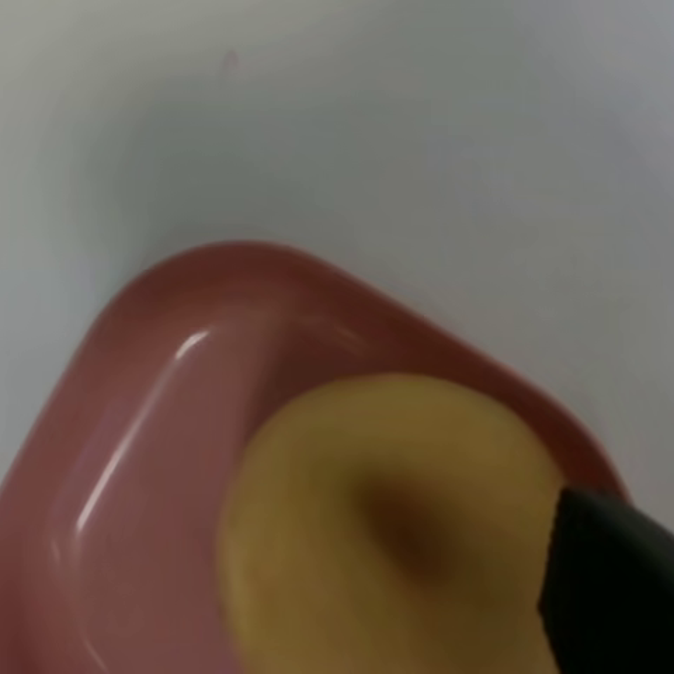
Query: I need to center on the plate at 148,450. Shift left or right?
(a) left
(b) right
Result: (a) left
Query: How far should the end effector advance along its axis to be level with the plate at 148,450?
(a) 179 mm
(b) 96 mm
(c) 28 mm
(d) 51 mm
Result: (b) 96 mm
